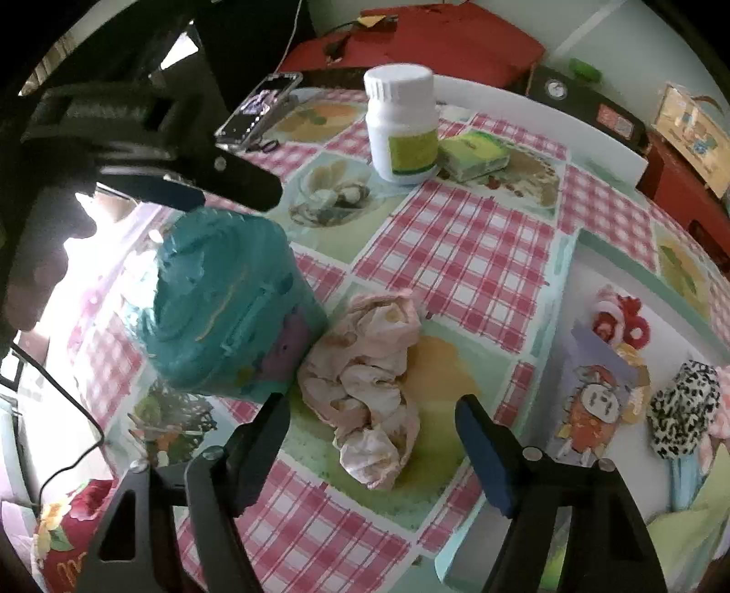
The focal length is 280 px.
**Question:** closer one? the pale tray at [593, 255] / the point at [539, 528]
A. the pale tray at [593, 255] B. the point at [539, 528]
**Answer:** B

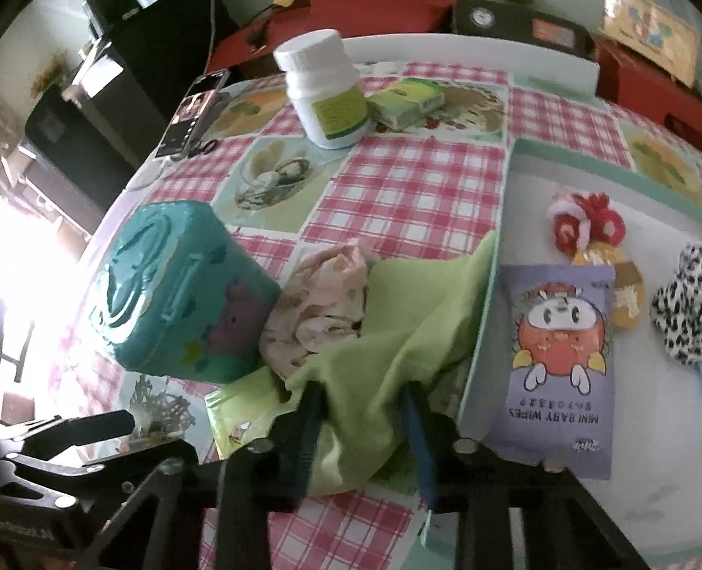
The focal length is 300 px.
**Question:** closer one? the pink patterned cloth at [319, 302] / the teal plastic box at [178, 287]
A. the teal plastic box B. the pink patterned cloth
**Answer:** A

